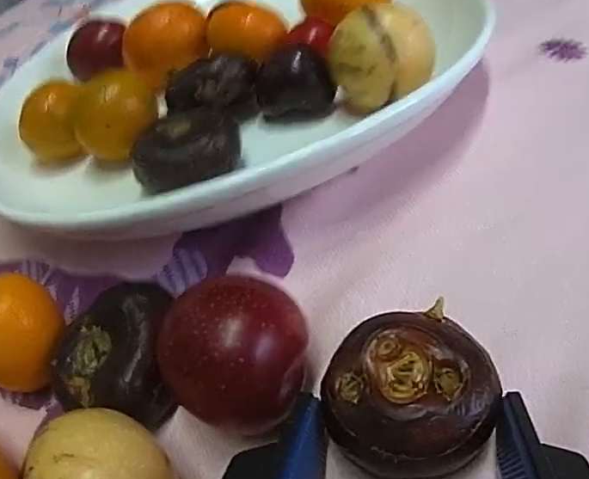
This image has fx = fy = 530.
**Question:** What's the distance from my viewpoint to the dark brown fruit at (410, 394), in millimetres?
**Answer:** 106 millimetres

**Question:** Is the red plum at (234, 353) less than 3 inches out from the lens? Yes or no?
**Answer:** no

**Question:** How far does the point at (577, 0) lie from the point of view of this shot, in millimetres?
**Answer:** 281 millimetres

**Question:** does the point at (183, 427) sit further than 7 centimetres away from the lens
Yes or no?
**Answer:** yes

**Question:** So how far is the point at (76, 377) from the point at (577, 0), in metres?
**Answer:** 0.338 metres

